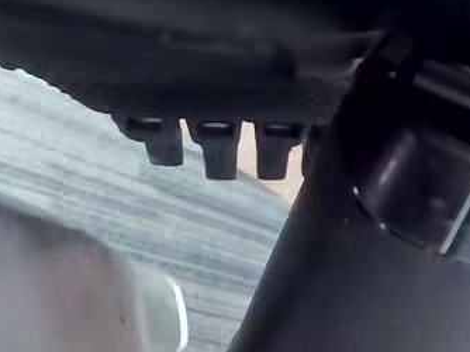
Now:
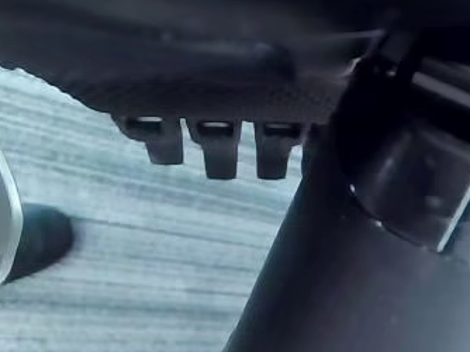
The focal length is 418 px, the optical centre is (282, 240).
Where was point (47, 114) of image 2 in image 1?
[100, 192]
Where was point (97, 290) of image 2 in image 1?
out of view
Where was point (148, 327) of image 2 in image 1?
out of view
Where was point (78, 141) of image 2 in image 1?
[124, 218]
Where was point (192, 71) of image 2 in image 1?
on the gripper
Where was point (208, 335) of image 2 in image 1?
out of view
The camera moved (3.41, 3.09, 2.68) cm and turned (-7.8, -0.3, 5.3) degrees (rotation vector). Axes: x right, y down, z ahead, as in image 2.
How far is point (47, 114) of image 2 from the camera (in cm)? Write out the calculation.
Match in image 1: (100, 192)
Lens distortion: small
Without the rotation = (100, 192) rotated by (7.8, 0.3, -5.3) degrees = (92, 151)
Disparity in x = 92 - 47 = 45 px
Pixels from centre = 92 - 282 = -190 px
Depth = (focal length * move right - pixels from centre * move ahead) / disparity = (418 * 3.41 - (-190) * 2.68) / 45 = (1425.38 - (-509.2)) / 45 = 1934.58 / 45 = 43.0 cm
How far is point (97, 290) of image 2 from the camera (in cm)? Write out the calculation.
Match in image 1: out of view, so can't triangulate
Estimated depth ≈ 43.9 cm
